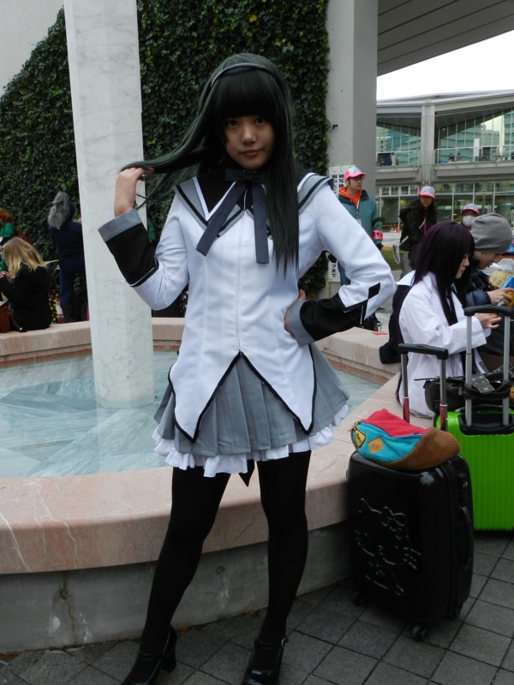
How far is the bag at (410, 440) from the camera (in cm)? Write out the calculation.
Endpoints: (354, 424), (451, 459)
Actual size ≈ 32.3 cm
Size in the image = √((451 − 354)² + (459 − 424)²) = 103 px
Focal length ≈ 630 px
Depth = focal length × actual size ÷ size in the image = 630 × 32.3 ÷ 103 = 197.6 cm
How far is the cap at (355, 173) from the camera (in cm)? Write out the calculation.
Endpoints: (343, 178), (364, 173)
Actual size ≈ 22.2 cm
Size in the image = √((364 − 343)² + (178 − 173)²) = 22 px
Depth = focal length × actual size ÷ size in the image = 630 × 22.2 ÷ 22 = 635.7 cm
